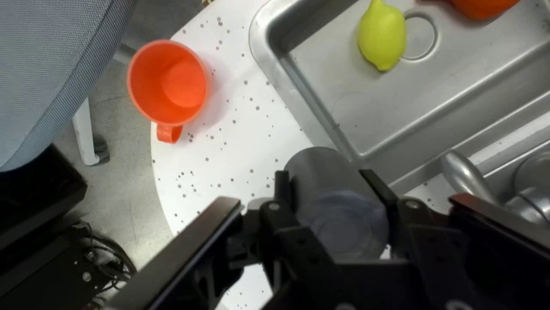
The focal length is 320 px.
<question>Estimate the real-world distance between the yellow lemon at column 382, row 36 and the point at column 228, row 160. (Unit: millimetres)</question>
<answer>166 millimetres.</answer>
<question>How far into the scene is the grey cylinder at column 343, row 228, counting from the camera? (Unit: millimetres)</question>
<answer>135 millimetres.</answer>
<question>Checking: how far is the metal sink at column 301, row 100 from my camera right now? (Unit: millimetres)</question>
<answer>250 millimetres.</answer>
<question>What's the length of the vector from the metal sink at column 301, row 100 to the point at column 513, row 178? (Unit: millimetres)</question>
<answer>168 millimetres.</answer>
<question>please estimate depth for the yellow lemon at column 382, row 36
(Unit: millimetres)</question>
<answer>263 millimetres.</answer>
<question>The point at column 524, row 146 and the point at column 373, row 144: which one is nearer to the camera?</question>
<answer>The point at column 524, row 146.</answer>
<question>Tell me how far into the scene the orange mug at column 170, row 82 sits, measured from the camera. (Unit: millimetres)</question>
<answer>258 millimetres.</answer>
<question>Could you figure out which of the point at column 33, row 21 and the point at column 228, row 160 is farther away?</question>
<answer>The point at column 33, row 21.</answer>
